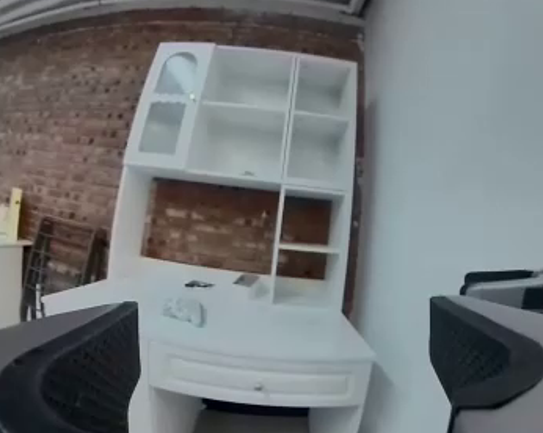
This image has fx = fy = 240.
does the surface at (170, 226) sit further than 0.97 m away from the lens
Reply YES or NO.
YES

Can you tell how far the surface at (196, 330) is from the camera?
roughly 66.0 cm

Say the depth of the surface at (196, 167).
roughly 107.2 cm

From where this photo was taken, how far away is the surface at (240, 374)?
roughly 57.1 cm

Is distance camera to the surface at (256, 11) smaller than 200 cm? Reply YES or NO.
YES

